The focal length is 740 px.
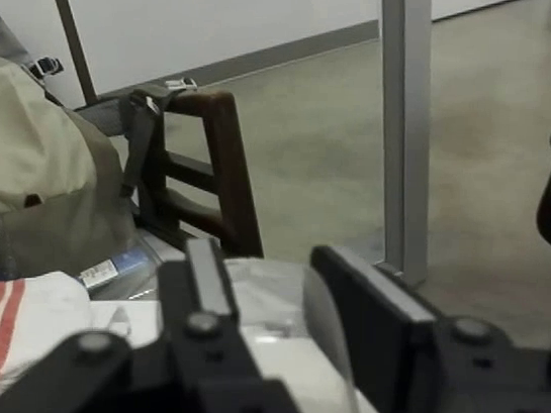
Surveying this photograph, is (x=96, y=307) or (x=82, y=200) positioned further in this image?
(x=82, y=200)

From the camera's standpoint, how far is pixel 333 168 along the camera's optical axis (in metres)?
2.49

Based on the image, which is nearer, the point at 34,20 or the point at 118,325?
the point at 118,325

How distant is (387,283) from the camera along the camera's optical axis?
14.9 centimetres

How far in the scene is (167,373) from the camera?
0.12 metres

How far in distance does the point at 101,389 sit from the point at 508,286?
1893mm

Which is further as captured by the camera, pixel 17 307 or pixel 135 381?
pixel 17 307

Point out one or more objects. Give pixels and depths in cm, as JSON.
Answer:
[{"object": "handle", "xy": [334, 337], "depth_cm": 15.6}]

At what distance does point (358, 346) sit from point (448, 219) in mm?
2118

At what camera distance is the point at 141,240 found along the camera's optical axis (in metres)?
0.99

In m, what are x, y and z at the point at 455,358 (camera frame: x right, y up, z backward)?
(0.027, -0.023, -0.121)

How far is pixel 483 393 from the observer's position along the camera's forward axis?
0.352ft

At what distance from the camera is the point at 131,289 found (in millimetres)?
845

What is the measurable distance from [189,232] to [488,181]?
155.0 cm

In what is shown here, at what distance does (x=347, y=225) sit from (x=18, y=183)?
53.72 inches

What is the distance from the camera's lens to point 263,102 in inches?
114.17

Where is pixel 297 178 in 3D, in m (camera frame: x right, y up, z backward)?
(0.065, 0.092, -2.459)

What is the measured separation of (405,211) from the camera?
1791 millimetres
